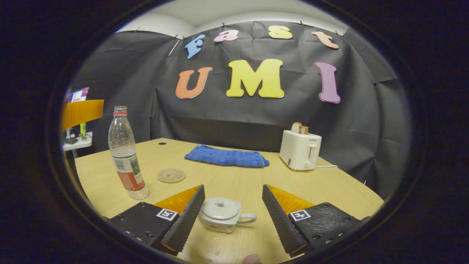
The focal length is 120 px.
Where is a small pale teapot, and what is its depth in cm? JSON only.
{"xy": [222, 216], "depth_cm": 12.3}
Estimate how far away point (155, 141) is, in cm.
78.7
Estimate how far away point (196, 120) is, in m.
0.88
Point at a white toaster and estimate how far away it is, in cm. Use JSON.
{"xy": [300, 149], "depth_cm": 41.9}
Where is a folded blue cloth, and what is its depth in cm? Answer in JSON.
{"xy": [227, 157], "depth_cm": 50.5}
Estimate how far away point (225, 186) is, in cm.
30.9
